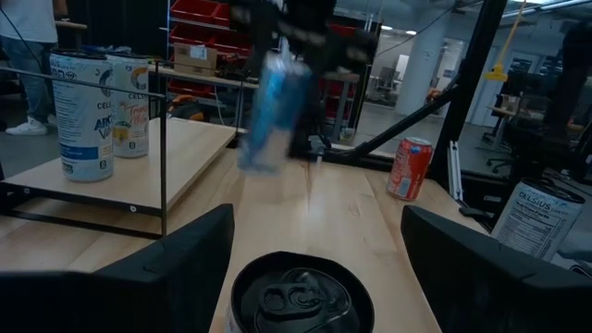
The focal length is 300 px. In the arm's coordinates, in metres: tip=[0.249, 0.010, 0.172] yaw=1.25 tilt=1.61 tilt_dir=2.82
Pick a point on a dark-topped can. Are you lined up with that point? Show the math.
Dark-topped can: pixel (301, 298)
Going straight down, the gripper lands at: (310, 289)
Error right in the image: about -0.003 m
Error up in the image: about -0.005 m
Image right, in the arm's axes = (cos(yaw), sin(yaw)) = (cos(1.25), sin(1.25)) = (0.315, 0.949)
Image up, in the arm's axes = (-sin(yaw), cos(yaw)) = (-0.949, 0.315)
Move = error right * image right + error up * image up = -0.003 * (0.315, 0.949) + (-0.005) * (-0.949, 0.315) = (0.004, -0.004) m
Goal = tip + move = (0.249, 0.010) + (0.004, -0.004) = (0.253, 0.006) m
Distance to move = sqrt(0.004^2 + (-0.004)^2) = 0.006 m
Lined up (within 0.02 m)? 0.006 < 0.02, so yes
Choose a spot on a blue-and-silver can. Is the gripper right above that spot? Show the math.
Blue-and-silver can: pixel (272, 113)
Going straight down, the gripper lands at: (310, 289)
Error right in the image: about -0.039 m
Error up in the image: about 0.225 m
Image right, in the arm's axes = (cos(yaw), sin(yaw)) = (cos(1.25), sin(1.25)) = (0.315, 0.949)
Image up, in the arm's axes = (-sin(yaw), cos(yaw)) = (-0.949, 0.315)
Move = error right * image right + error up * image up = -0.039 * (0.315, 0.949) + 0.225 * (-0.949, 0.315) = (-0.226, 0.034) m
Goal = tip + move = (0.249, 0.010) + (-0.226, 0.034) = (0.023, 0.044) m
Distance to move = sqrt((-0.226)^2 + 0.034^2) = 0.229 m
Lined up (within 0.02 m)? 0.229 >= 0.02, so no
